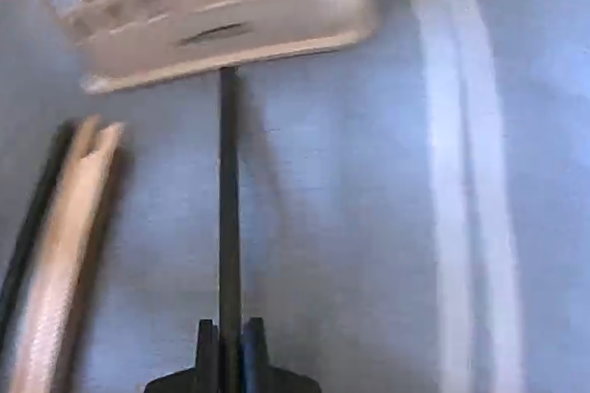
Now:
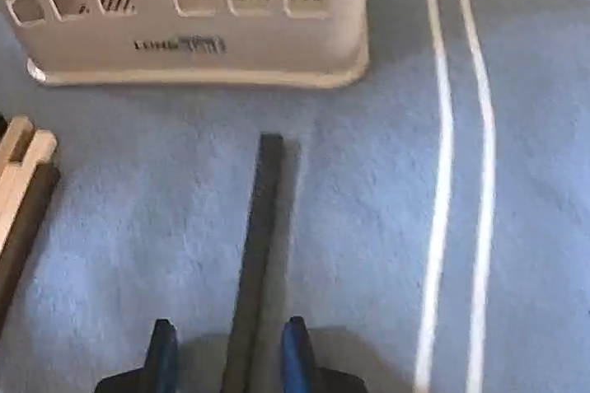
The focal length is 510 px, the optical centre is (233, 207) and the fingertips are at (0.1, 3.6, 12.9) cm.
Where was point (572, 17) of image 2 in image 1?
out of view
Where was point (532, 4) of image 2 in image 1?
out of view
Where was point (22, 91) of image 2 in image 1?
[84, 102]
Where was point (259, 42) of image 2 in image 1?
[272, 19]
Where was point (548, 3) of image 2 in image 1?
out of view
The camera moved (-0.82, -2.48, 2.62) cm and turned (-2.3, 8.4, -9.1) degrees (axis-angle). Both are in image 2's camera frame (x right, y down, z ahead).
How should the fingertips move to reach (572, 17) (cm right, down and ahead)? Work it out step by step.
Same point in image 1: out of view, so can't triangulate
Depth by eye ~ 16.0 cm
Right of the camera ~ 13.6 cm
Down from the camera ~ -7.6 cm
Offset = (right, down, depth) - fingertips = (13.6, -7.6, 16.0) - (0.1, 3.6, 12.9) = (13.5, -11.2, 3.1) cm
Is that point where the fingertips would close? no
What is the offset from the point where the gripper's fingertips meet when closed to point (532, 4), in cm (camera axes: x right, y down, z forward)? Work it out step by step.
Same point in image 1: out of view, so can't triangulate
Depth by eye ~ 16.6 cm
Right of the camera ~ 12.0 cm
Down from the camera ~ -8.1 cm
Offset = (right, down, depth) - fingertips = (12.0, -8.1, 16.6) - (0.1, 3.6, 12.9) = (11.9, -11.7, 3.7) cm
Is that point where the fingertips would close? no
